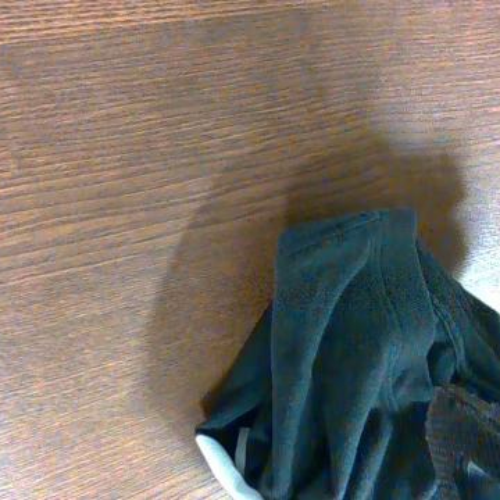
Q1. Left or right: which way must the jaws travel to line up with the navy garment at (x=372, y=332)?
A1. right

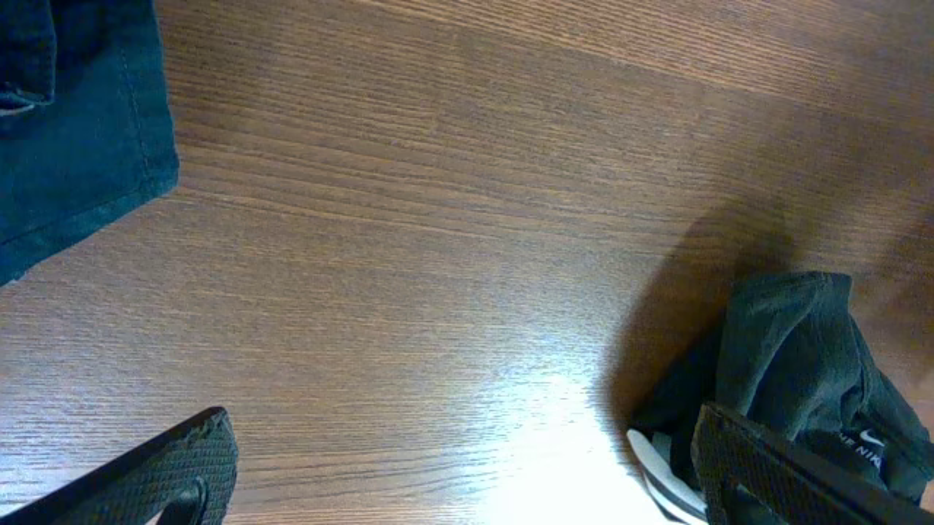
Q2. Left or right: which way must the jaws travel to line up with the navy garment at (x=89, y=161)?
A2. left

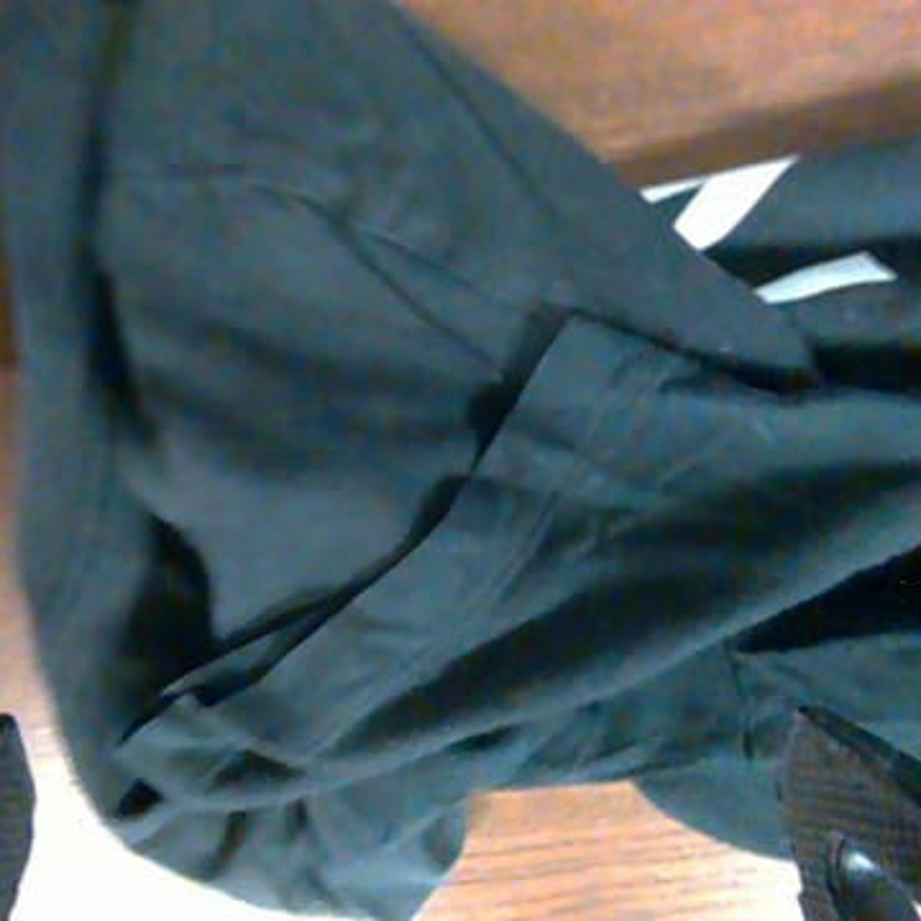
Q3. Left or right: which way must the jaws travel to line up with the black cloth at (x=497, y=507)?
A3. right

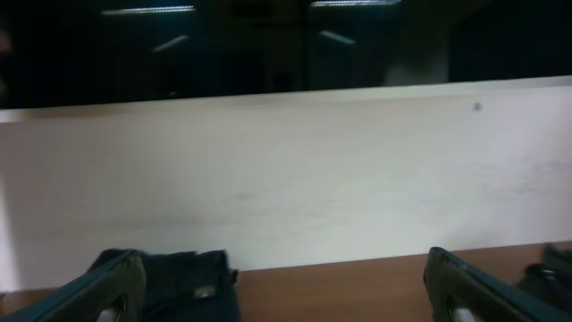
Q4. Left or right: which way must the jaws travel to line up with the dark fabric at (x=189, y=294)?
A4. left

